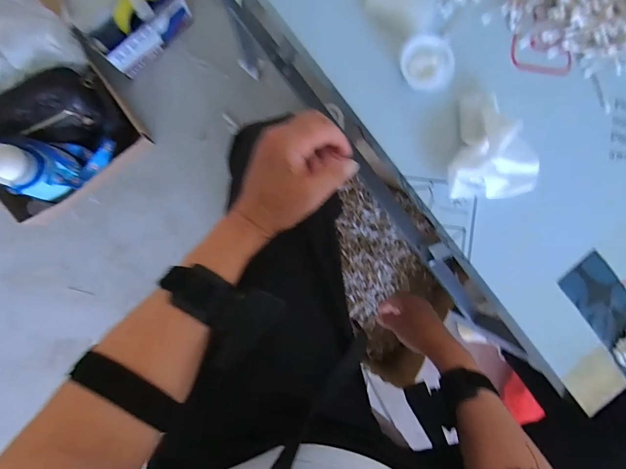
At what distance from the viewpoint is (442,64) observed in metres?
0.363

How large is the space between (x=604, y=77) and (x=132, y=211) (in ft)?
2.998

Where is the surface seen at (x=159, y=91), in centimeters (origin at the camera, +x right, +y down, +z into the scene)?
(-37.0, -34.4, 83.7)

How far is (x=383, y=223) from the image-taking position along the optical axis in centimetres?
80.4

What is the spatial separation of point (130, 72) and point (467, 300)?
86.0 cm

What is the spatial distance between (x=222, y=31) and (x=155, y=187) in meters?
0.417

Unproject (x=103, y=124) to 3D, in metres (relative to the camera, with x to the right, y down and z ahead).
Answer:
(-0.444, -0.233, 0.738)

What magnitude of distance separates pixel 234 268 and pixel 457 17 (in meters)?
0.358

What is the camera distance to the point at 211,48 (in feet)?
2.763

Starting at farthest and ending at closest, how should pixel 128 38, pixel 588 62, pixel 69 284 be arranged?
pixel 69 284, pixel 128 38, pixel 588 62

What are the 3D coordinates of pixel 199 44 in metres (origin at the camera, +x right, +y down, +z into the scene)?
(-0.272, -0.455, 0.831)

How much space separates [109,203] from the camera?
0.813 metres

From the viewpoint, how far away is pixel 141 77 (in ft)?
2.653

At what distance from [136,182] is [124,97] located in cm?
19.6

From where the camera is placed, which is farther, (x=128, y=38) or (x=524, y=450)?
(x=128, y=38)

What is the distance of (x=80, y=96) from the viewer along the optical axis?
684 millimetres

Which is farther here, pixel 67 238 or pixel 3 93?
pixel 67 238

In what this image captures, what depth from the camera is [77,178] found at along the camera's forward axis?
720 mm

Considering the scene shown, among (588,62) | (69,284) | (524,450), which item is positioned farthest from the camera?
(69,284)

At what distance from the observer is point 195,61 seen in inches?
33.20

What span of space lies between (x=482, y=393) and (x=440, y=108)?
306 mm

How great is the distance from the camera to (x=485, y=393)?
35.5 cm

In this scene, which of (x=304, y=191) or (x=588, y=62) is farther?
(x=588, y=62)
